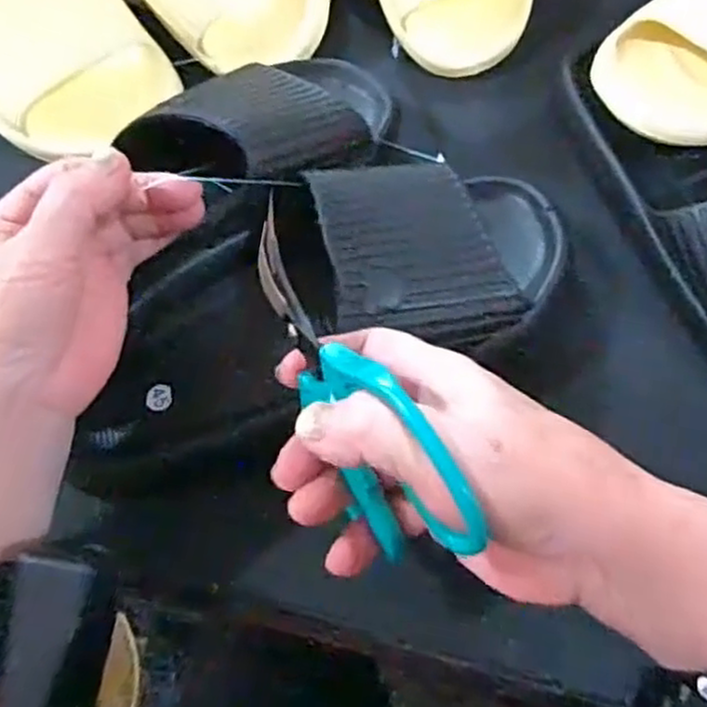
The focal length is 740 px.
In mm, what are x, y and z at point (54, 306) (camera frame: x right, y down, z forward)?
(-115, -20, 292)

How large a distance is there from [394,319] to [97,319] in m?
0.127

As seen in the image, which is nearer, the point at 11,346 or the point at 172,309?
the point at 11,346

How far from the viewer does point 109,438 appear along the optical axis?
14.33 inches

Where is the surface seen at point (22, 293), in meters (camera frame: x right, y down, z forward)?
(-0.124, -0.024, 0.286)

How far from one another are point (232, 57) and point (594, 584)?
1.199 ft

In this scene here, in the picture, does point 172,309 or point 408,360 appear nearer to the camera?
point 408,360

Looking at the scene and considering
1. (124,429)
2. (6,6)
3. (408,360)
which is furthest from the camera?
(6,6)

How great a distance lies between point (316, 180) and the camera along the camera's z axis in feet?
1.127

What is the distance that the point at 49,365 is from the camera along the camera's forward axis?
0.976ft

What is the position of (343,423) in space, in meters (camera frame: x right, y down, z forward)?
(-0.003, 0.021, 0.245)

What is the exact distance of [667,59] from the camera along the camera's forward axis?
385 millimetres

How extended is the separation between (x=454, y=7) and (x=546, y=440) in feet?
1.076

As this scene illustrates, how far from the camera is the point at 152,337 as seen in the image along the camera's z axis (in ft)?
1.212

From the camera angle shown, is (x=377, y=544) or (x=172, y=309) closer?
(x=377, y=544)

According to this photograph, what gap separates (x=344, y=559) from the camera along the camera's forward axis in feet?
0.996

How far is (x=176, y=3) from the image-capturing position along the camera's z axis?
16.82 inches

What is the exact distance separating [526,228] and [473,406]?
0.159 metres

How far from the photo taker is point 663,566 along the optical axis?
22.5cm

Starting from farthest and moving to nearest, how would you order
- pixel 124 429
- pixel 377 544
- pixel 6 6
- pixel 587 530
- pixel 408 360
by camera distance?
pixel 6 6 > pixel 124 429 > pixel 377 544 > pixel 408 360 > pixel 587 530

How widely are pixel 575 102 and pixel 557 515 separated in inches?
11.49

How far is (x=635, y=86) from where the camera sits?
38.6 centimetres

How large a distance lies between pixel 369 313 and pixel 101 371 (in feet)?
0.389
